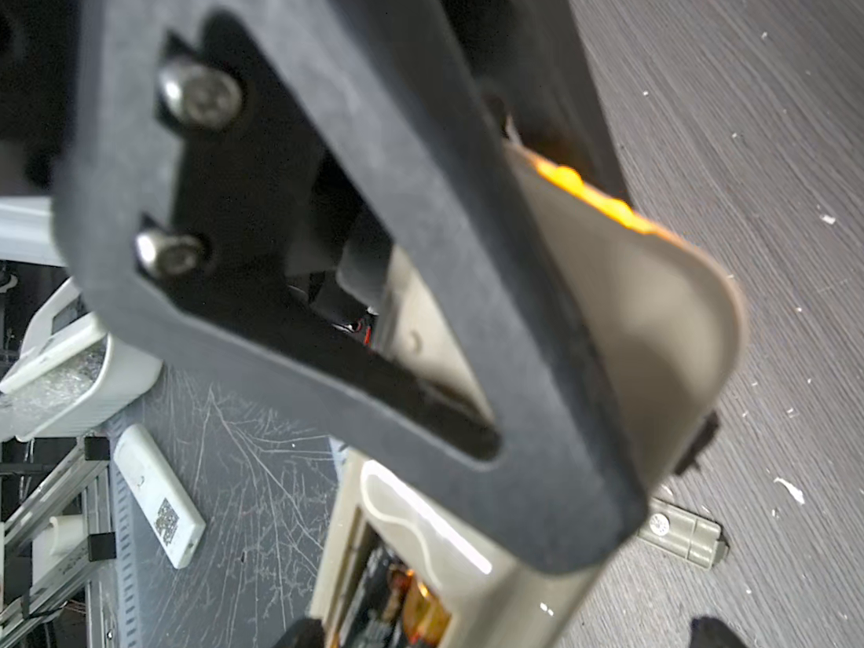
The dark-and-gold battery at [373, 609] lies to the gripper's left.
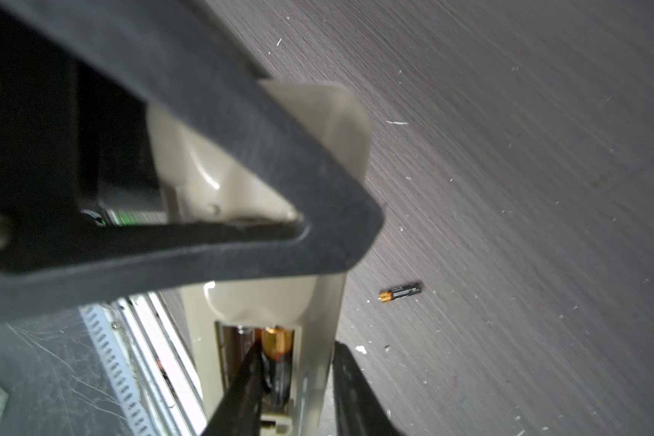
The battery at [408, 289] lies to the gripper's right.
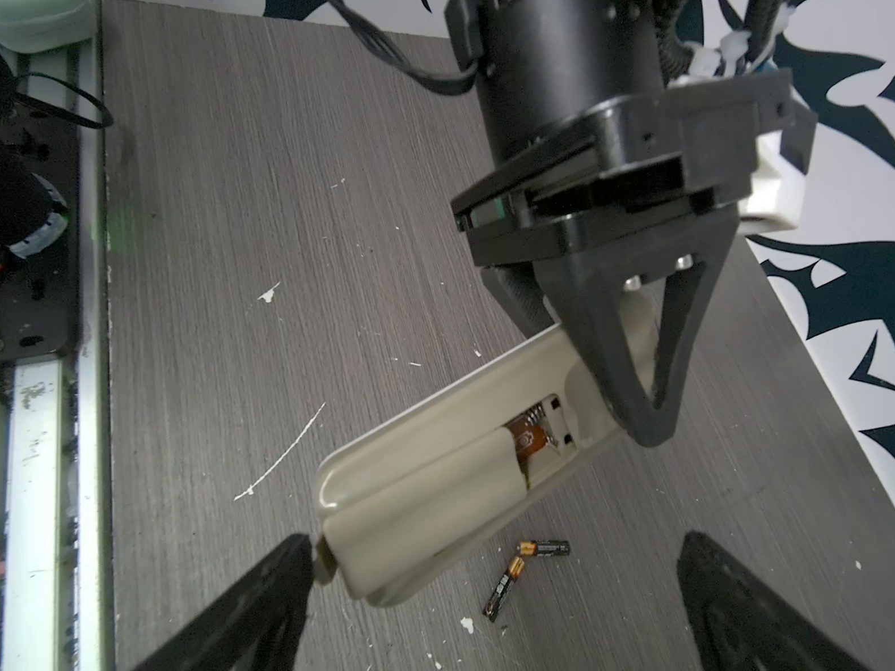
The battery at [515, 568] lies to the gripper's right.
